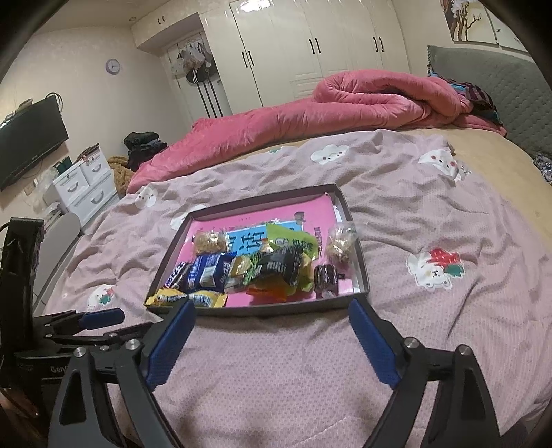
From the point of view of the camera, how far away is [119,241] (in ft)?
1.479

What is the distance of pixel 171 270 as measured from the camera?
33.9 cm

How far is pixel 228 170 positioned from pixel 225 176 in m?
0.024

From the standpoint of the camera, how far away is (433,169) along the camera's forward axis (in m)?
0.307

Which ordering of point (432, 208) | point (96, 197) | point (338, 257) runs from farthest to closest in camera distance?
point (96, 197), point (432, 208), point (338, 257)

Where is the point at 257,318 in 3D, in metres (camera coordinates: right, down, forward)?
(-0.019, 0.091, 0.237)

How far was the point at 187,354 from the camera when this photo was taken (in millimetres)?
222

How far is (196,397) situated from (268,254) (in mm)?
190

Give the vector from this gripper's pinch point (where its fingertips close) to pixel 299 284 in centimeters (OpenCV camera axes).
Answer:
(3.0, 1.7, 12.5)

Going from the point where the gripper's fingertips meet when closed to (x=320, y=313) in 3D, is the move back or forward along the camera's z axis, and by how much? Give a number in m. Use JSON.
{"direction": "forward", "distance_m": 0.093}

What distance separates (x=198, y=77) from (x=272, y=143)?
2.891m

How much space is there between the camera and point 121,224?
0.519 metres

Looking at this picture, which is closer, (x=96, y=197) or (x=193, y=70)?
(x=96, y=197)

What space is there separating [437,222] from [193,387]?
0.395m

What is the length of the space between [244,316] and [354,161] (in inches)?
15.47

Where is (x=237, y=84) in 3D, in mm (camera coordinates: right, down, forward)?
(-438, -1905, 2036)

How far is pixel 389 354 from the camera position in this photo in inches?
2.60

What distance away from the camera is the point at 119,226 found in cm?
50.7

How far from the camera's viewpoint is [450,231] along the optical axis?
0.236 meters

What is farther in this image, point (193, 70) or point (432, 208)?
point (193, 70)

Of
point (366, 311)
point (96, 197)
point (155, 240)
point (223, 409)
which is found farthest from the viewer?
point (96, 197)

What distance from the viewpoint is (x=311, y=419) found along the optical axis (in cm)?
13.8

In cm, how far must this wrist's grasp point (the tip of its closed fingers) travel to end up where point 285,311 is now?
10.6

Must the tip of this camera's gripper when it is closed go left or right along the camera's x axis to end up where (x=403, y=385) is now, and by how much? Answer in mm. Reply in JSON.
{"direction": "right", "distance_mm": 42}

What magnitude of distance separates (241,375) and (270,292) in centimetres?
10.2

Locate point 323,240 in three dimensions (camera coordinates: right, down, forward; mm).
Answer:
(73, -1, 306)

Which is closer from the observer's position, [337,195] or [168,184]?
[337,195]
